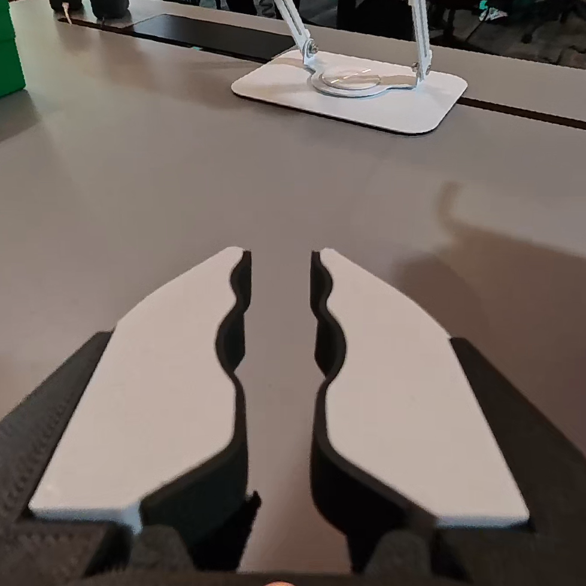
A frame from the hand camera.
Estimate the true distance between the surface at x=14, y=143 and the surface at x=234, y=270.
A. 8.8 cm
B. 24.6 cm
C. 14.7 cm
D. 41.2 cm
D.
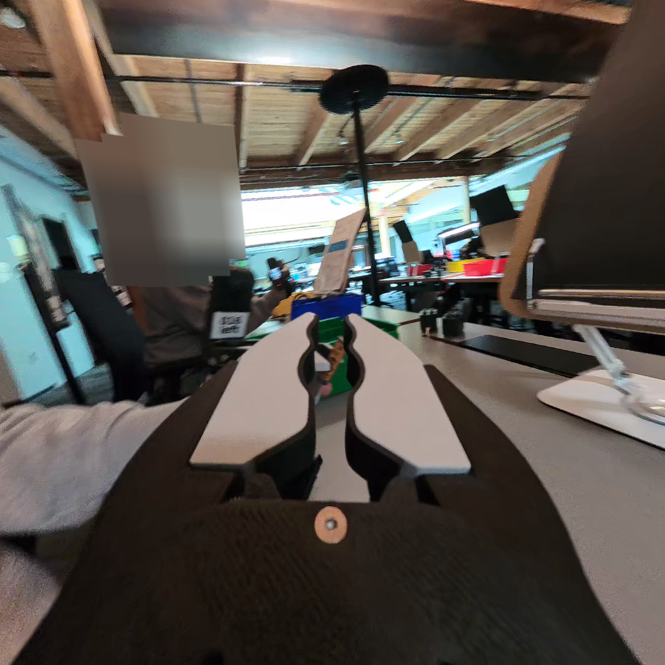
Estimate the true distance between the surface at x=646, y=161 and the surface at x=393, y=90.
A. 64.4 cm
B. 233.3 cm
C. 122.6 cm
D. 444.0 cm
D.
